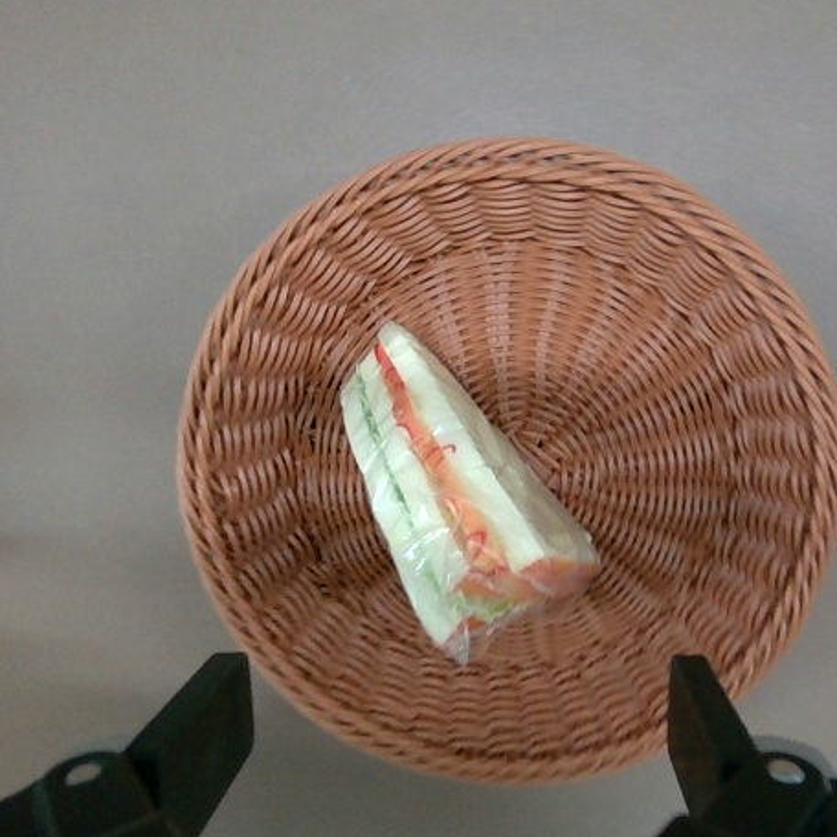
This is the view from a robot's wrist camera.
Q: Please report the left/right offset of the sandwich at pixel x=456, y=503 from the gripper.
A: 0.4 in left
Q: How far is it, along the gripper's heading, from the fingertips to the sandwich at pixel x=456, y=503?
A: 4.0 in
